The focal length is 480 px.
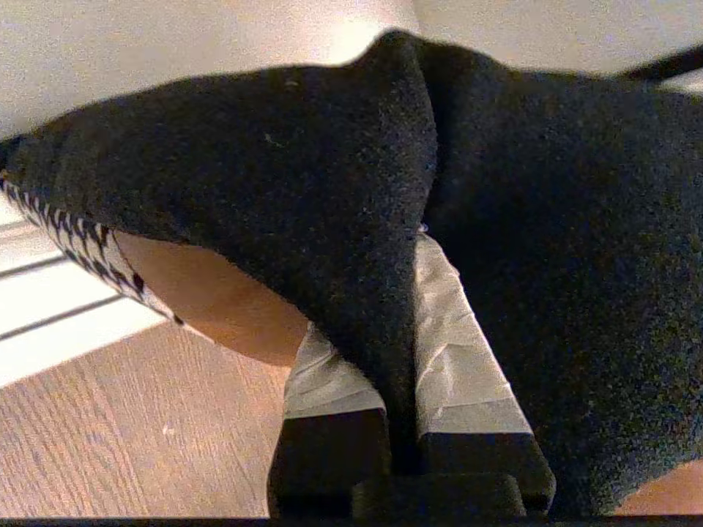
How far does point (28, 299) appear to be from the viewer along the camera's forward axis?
0.345 metres

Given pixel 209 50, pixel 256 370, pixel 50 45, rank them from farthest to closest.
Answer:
1. pixel 256 370
2. pixel 209 50
3. pixel 50 45

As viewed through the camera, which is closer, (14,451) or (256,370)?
(14,451)

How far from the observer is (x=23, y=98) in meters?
0.315

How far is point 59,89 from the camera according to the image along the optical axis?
33.1 cm

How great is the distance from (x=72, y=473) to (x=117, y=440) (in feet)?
0.142

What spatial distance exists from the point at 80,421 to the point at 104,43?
0.320 metres

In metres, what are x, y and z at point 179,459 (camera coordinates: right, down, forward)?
(-0.174, 0.199, 0.471)

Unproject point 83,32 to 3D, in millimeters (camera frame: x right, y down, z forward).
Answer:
(-193, -167, 336)

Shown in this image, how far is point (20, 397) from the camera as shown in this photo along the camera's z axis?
0.388 m

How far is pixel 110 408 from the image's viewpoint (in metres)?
0.435

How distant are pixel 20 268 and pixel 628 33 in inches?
23.98

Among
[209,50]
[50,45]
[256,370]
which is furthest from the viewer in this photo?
[256,370]

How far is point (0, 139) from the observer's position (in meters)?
0.309

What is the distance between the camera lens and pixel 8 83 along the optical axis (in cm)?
30.7

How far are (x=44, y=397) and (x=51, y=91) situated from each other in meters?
0.255

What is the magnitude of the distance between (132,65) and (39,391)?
286 millimetres

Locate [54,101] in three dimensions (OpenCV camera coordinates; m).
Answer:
(-0.210, -0.115, 0.329)

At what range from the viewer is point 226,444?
508mm

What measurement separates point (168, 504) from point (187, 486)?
24 mm

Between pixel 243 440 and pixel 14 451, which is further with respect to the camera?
pixel 243 440

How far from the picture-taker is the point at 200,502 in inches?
18.83

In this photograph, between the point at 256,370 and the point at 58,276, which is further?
the point at 256,370
